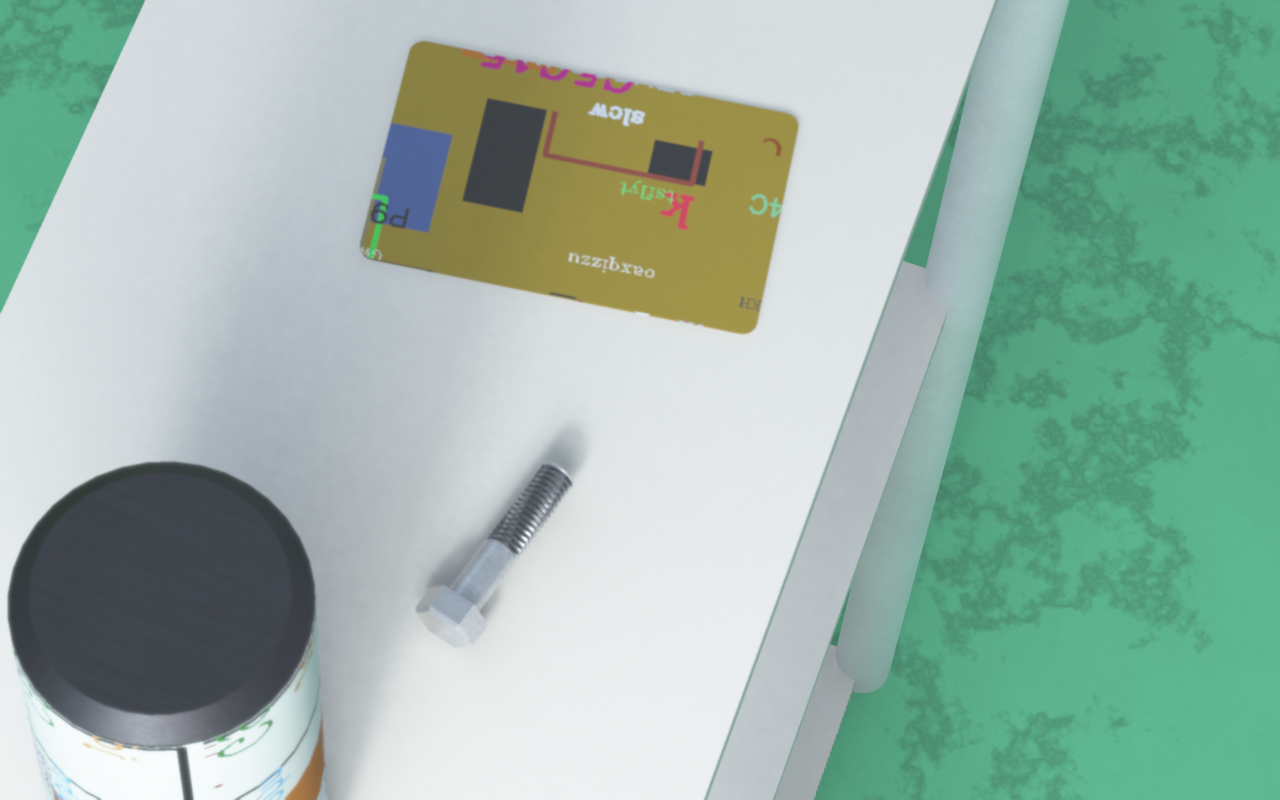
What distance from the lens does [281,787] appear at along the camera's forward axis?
31.31 inches

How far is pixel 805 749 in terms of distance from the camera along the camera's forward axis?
1525 mm

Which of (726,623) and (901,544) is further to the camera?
(901,544)

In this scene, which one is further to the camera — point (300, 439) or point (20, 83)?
point (20, 83)

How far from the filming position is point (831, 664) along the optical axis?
60.58 inches

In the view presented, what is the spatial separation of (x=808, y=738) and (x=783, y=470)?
617 millimetres

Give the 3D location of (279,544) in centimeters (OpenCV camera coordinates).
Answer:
(-6.2, 2.5, 76.2)

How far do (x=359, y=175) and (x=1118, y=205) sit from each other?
28.66 inches

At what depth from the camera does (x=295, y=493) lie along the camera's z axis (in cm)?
91.2

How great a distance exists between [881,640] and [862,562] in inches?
2.19

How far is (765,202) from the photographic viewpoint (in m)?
0.945

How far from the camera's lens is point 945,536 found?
1573 mm

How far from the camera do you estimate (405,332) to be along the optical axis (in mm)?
929

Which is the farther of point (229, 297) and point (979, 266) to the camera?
point (979, 266)

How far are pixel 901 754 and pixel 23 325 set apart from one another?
0.665m

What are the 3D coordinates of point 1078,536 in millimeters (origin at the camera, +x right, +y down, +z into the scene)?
(156, 49, 1575)

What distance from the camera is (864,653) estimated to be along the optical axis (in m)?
1.513
